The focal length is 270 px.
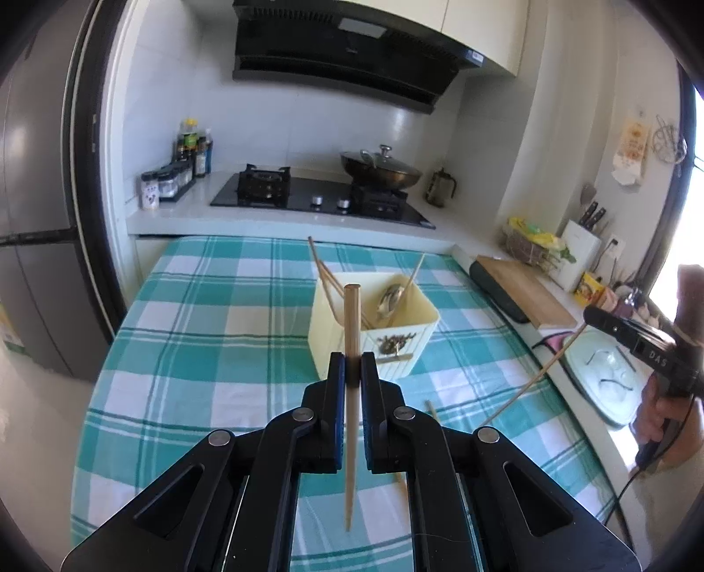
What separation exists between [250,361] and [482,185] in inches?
42.71

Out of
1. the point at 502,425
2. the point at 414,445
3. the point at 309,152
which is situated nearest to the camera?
the point at 414,445

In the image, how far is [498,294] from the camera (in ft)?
2.123

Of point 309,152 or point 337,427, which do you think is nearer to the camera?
point 337,427

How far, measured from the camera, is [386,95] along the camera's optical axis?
92.0 cm

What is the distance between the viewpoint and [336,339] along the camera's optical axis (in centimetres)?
33.1

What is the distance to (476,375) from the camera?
46.1cm

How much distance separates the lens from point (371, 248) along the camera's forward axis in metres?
0.787

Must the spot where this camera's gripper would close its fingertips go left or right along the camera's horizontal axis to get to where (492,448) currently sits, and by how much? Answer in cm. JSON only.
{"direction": "right", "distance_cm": 3.7}

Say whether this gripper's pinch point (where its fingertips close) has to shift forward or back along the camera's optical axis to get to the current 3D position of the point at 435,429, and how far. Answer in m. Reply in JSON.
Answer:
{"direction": "back", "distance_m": 0.065}

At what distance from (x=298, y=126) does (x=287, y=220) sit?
0.614 metres

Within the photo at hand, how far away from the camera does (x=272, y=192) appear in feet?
2.797

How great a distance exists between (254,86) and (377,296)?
106.1cm

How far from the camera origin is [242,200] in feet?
2.480

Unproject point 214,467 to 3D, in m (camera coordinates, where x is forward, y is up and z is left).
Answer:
(0.049, -0.042, 0.032)

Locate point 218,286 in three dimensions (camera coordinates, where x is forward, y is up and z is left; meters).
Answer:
(0.513, 0.011, 0.268)

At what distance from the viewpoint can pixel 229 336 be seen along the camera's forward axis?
1.371 feet

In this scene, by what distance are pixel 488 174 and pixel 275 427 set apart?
1.185 metres

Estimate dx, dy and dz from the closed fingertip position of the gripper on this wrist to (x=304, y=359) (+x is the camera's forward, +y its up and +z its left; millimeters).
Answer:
(289, -73, 72)

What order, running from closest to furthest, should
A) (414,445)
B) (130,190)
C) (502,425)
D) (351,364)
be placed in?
(414,445) → (351,364) → (502,425) → (130,190)

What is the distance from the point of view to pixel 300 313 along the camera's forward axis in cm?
50.8

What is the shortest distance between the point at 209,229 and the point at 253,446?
70.9cm

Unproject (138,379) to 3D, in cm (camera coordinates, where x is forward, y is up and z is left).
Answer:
(29.7, -13.1, 31.2)

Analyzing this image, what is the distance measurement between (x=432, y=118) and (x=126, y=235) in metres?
1.358

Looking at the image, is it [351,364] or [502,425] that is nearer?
[351,364]

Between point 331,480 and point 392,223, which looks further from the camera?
point 392,223

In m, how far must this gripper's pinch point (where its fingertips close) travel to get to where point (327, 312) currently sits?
0.222
